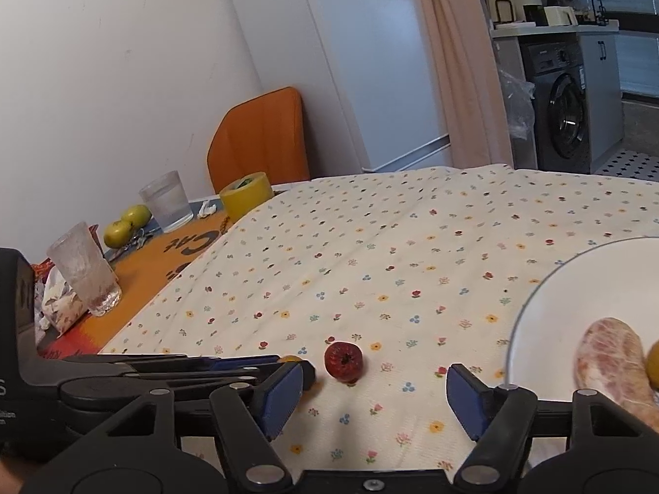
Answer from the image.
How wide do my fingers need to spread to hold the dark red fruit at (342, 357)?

About 2.4 cm.

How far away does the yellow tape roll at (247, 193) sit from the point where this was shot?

Maybe 50.3 cm.

